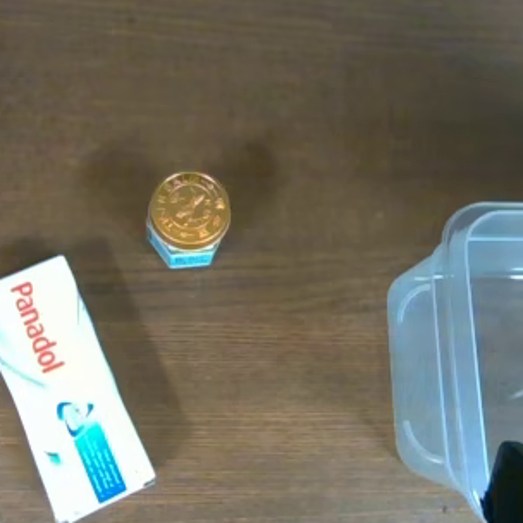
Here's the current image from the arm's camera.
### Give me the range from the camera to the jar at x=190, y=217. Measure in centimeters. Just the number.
27.1

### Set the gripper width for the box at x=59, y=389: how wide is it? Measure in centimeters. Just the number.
4.7

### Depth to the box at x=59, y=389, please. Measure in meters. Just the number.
0.265

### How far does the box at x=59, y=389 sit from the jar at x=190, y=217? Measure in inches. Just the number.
4.1

